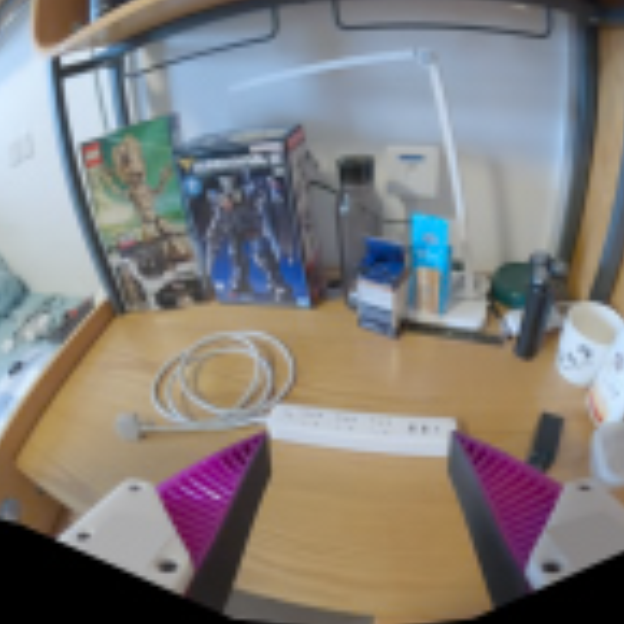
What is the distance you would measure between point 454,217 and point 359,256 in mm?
232

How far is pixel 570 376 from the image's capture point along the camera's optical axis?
1.413 feet

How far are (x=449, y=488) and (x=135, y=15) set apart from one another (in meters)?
0.698

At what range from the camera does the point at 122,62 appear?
581 mm

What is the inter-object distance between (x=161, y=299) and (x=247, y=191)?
30.6 cm

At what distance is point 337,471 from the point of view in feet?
1.338

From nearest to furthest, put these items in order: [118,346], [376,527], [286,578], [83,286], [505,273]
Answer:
1. [286,578]
2. [376,527]
3. [505,273]
4. [118,346]
5. [83,286]

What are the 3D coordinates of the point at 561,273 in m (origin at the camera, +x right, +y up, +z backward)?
(0.309, 0.045, -0.393)

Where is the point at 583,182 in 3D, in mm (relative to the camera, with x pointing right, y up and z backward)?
(467, 222, -501)

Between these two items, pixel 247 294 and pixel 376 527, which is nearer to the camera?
pixel 376 527

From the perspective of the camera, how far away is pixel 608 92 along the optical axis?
0.356 metres

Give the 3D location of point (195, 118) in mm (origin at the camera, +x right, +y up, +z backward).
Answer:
(-242, 379, -656)

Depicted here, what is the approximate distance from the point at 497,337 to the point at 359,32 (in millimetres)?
555

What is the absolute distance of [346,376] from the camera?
52.7 cm

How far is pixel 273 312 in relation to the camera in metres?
0.670

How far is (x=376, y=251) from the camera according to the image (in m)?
0.538

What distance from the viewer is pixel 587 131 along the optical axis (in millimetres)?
440

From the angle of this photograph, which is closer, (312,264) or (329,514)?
(329,514)

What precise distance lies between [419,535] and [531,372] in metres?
0.290

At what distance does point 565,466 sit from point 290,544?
0.328m

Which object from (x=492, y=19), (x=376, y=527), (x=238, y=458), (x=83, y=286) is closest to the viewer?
(x=238, y=458)

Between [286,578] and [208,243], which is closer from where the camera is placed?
[286,578]

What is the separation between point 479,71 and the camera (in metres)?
0.483
